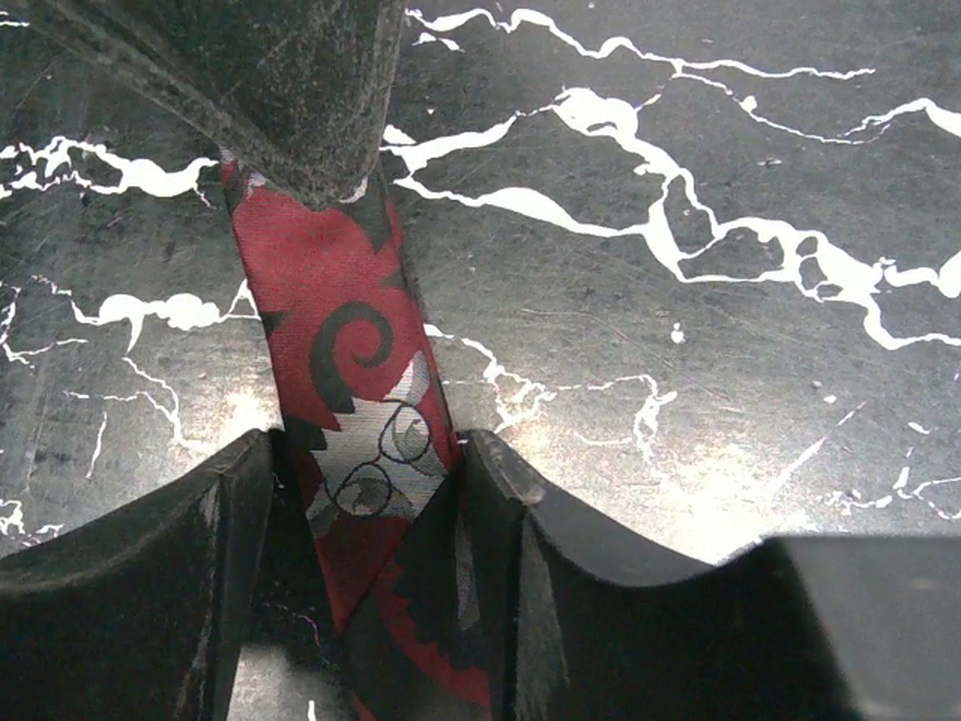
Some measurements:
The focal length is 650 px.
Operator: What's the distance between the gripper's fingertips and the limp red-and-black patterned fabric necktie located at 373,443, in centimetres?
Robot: 1.1 cm
